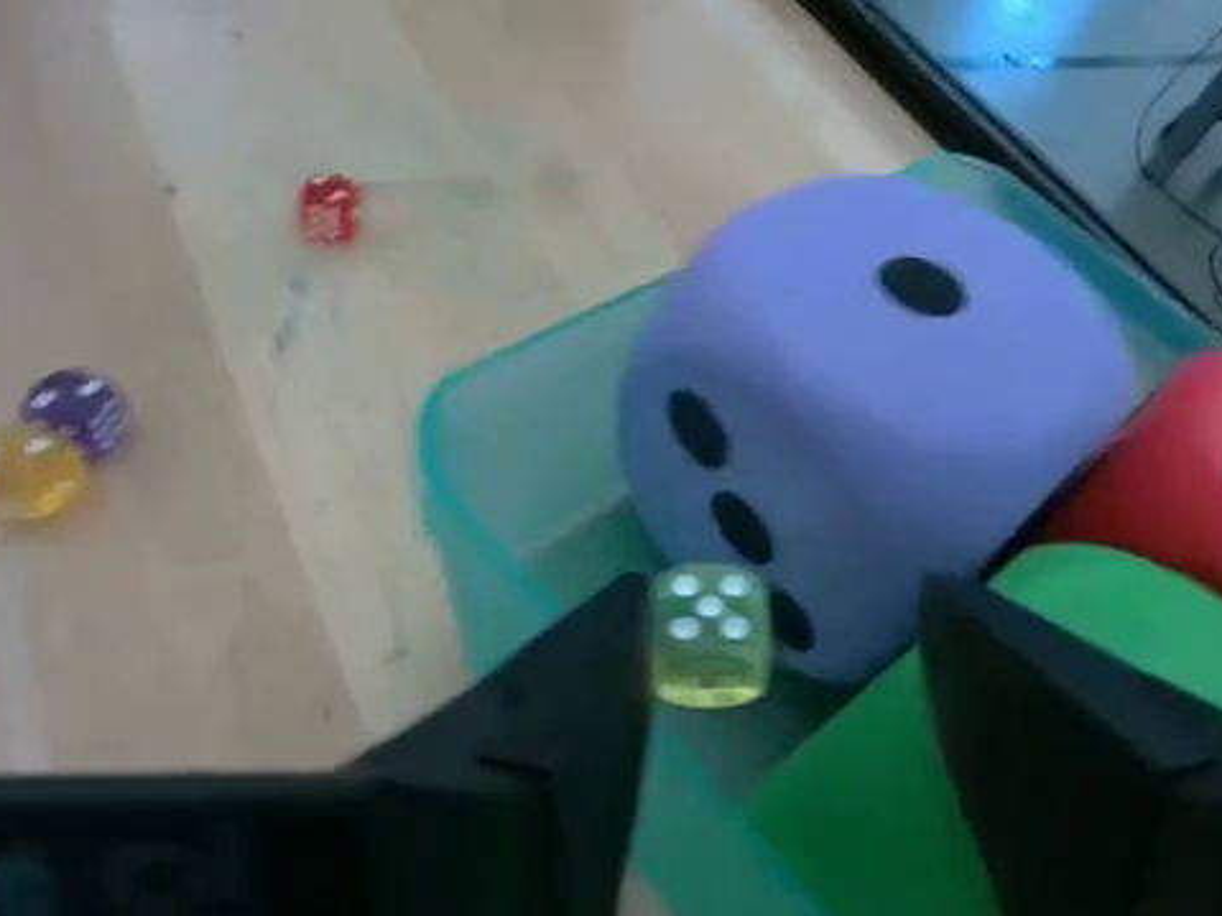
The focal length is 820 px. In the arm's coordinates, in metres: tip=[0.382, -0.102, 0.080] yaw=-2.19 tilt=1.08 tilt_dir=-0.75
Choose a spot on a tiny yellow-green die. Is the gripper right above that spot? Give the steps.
Tiny yellow-green die: pixel (707, 634)
Spot straight below the gripper: (785, 601)
Error right in the image ≈ -0.011 m
Error up in the image ≈ -0.008 m
Image right, in the arm's axes = (cos(yaw), sin(yaw)) = (cos(-2.19), sin(-2.19)) = (-0.580, -0.814)
Image up, in the arm's axes = (-sin(yaw), cos(yaw)) = (0.814, -0.580)
Move = error right * image right + error up * image up = -0.011 * (-0.580, -0.814) + (-0.008) * (0.814, -0.580) = (0.000, 0.014) m
New position = tip + move = (0.382, -0.102) + (0.000, 0.014) = (0.382, -0.088) m
Distance to move = sqrt(0.000^2 + 0.014^2) = 0.014 m
Lined up (within 0.02 m)? 0.014 < 0.02, so yes
